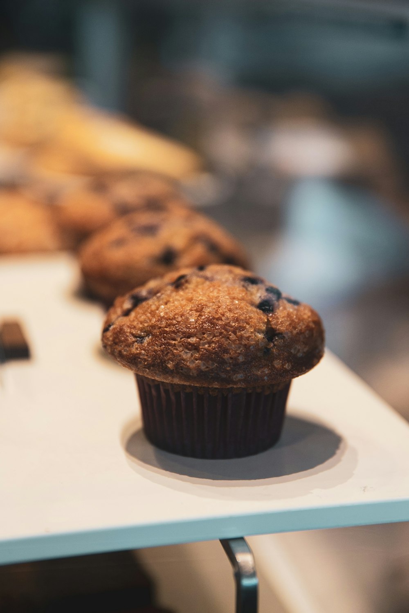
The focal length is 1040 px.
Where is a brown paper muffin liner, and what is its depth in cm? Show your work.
Pixel: (211, 419)
Endpoints: (143, 415), (282, 422)
Size in the image = √((282 − 143)² + (422 − 415)²) = 139 px
True size ≈ 6.0 cm
Depth = focal length × true size / size in the image = 1040 × 6.0 / 139 = 44.9 cm
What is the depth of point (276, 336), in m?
0.426
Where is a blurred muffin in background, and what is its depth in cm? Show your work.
Pixel: (153, 248)
Endpoints: (81, 264), (227, 232)
Size in the image = √((227 − 81)² + (264 − 232)²) = 149 px
True size ≈ 8.0 cm
Depth = focal length × true size / size in the image = 1040 × 8.0 / 149 = 55.8 cm
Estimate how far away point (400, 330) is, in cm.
60.4
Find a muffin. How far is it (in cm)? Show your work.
Pixel: (212, 356)
Endpoints: (104, 323), (290, 382)
Size in the image = √((290 − 104)² + (382 − 323)²) = 195 px
True size ≈ 8.2 cm
Depth = focal length × true size / size in the image = 1040 × 8.2 / 195 = 43.7 cm
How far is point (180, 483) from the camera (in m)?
0.418
